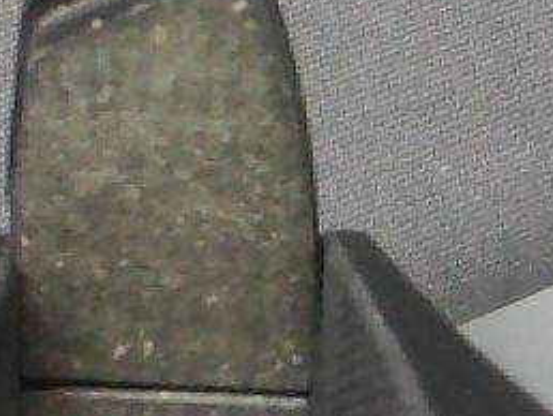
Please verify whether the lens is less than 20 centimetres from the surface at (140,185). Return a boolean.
true
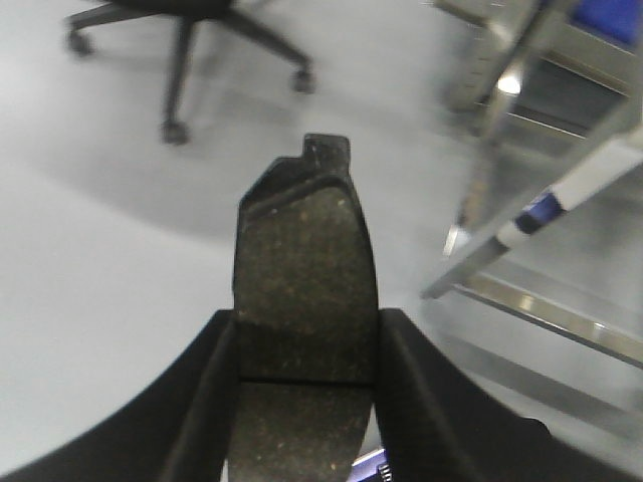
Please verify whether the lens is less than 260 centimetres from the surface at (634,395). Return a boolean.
true
